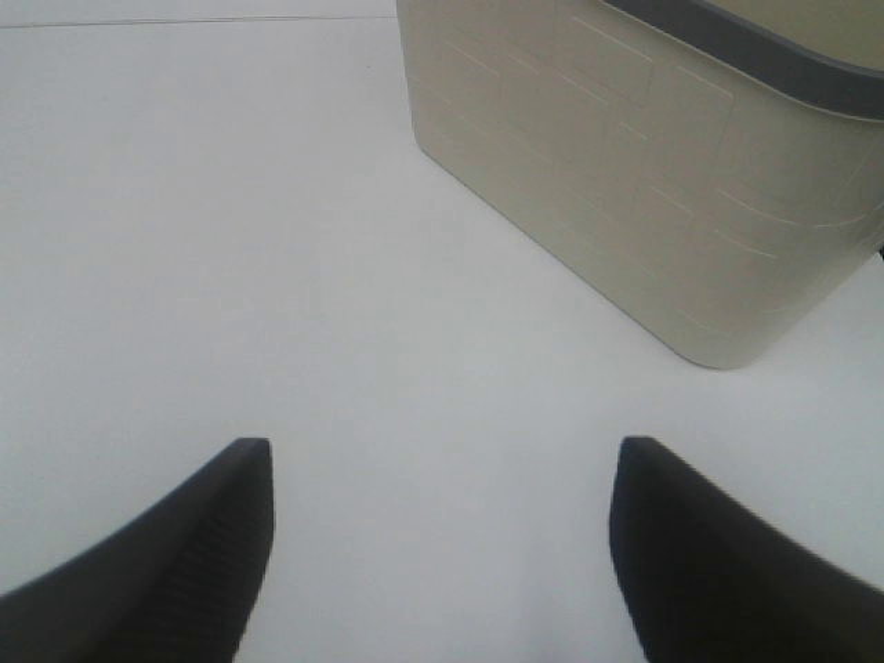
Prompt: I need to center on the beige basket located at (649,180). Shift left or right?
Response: right

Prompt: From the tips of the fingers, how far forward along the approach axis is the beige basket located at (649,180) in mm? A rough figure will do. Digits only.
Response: 252

